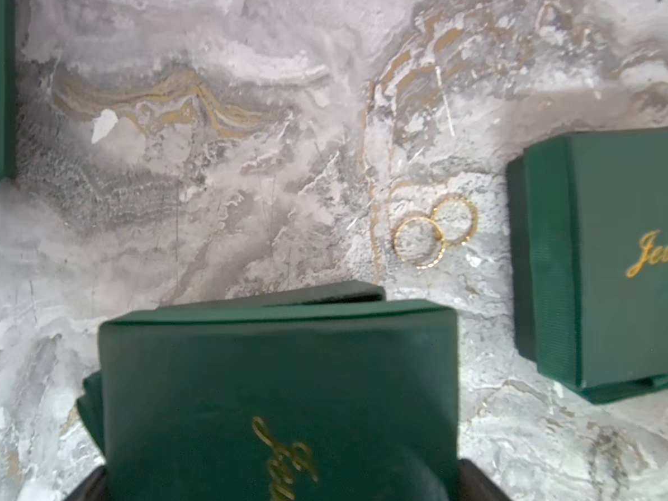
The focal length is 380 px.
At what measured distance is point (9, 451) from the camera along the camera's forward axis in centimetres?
12.3

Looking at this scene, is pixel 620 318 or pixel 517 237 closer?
pixel 620 318

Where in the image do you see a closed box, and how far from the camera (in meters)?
(649, 255), 0.147 meters

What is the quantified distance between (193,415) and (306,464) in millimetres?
26

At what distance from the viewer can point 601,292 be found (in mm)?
142

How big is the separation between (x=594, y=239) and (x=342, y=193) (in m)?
0.087

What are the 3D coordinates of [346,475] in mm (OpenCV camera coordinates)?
(2, 45, 80)

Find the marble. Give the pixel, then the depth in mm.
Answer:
(224, 40), 140 mm

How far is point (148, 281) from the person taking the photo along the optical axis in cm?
13.5

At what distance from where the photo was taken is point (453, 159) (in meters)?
0.166

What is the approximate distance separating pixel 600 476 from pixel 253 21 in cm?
24.2

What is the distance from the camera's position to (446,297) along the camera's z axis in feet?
0.546

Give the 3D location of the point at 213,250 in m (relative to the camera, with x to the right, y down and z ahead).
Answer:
(-0.047, 0.000, 0.141)

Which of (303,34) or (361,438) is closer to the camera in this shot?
(361,438)

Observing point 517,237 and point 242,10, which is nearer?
point 242,10

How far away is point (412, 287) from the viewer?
16.2cm

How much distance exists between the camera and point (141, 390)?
0.074 m

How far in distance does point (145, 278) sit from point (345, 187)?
3.33 inches

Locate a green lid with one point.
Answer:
[271, 376]

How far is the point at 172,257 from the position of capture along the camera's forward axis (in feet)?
0.450
